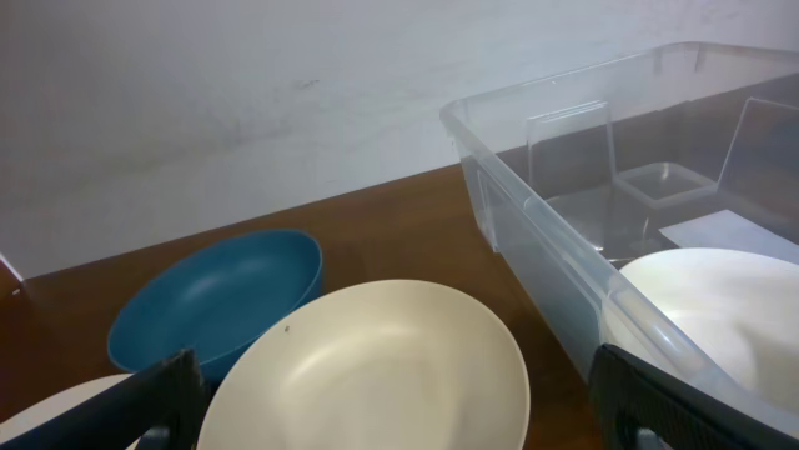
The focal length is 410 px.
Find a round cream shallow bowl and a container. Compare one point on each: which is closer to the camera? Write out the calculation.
Round cream shallow bowl: pixel (387, 369), depth ≈ 31.3 cm
Container: pixel (631, 154), depth ≈ 46.8 cm
Comparison: 31.3 < 46.8
Closer to the camera: round cream shallow bowl
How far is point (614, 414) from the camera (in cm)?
8.6
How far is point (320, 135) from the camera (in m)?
0.576
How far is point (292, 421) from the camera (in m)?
0.289
